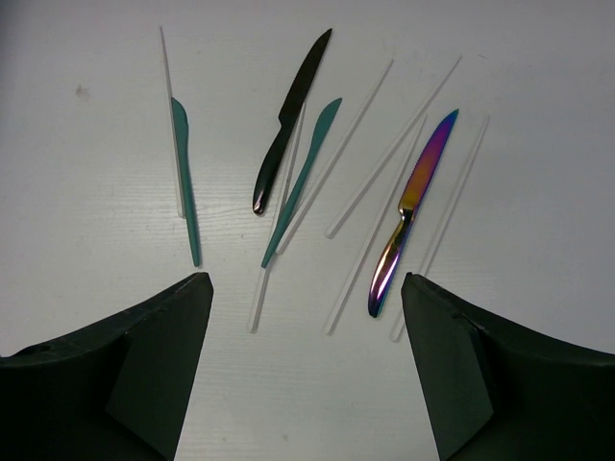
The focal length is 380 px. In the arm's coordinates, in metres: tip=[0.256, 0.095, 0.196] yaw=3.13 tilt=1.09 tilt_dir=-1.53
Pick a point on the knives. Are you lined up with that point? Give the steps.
Knives: pixel (288, 120)
Spot straight below the gripper: (331, 302)
Gap right in the image ≈ -0.038 m
Gap up in the image ≈ 0.181 m
Image right, in the arm's axes = (cos(yaw), sin(yaw)) = (cos(3.13), sin(3.13)) = (-1.000, 0.012)
Image up, in the arm's axes = (-sin(yaw), cos(yaw)) = (-0.012, -1.000)
Move = gap right × image right + gap up × image up = -0.038 × (-1.000, 0.012) + 0.181 × (-0.012, -1.000) = (0.036, -0.181) m
New position = tip + move = (0.256, 0.095) + (0.036, -0.181) = (0.292, -0.086) m
Distance to move = √(0.036² + (-0.181)²) = 0.185 m
Lined up (within 0.02 m)? 0.185 ≥ 0.02, so no
